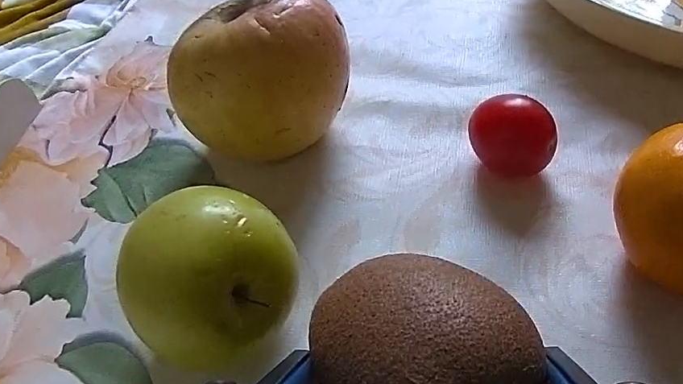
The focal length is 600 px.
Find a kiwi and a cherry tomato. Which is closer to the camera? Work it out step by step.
Kiwi: at (428, 355), depth ≈ 11.8 cm
Cherry tomato: at (514, 134), depth ≈ 20.5 cm
Compare the depths: 11.8 < 20.5
Answer: kiwi
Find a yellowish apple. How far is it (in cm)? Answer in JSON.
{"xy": [260, 72], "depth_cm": 19.0}
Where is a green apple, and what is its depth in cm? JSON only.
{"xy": [207, 276], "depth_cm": 14.8}
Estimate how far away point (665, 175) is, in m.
0.163
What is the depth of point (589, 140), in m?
0.232
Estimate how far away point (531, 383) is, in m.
0.123
